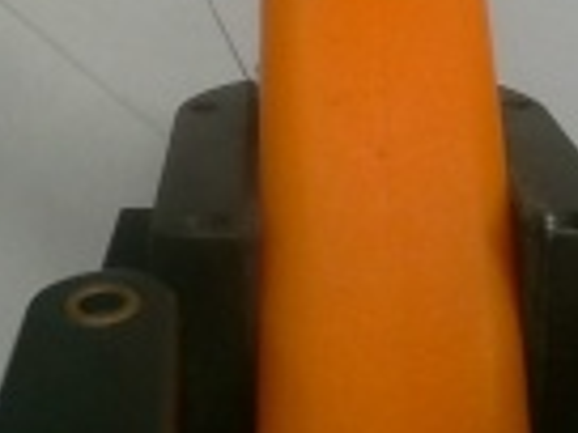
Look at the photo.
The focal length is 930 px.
depth of point 138,176

19.9 cm

checking depth order, point 227,10 or point 376,227 nearer the camera?

point 376,227

Is point 244,405 out past 20 cm from the camera?

nope

Distance from camera to point 133,125: does it exceed 26 cm?

nope

Check whether the distance from the camera to point 516,176 exceeds 20 cm.

nope

Next, the distance between point 363,125 and point 516,176.

1.5 cm

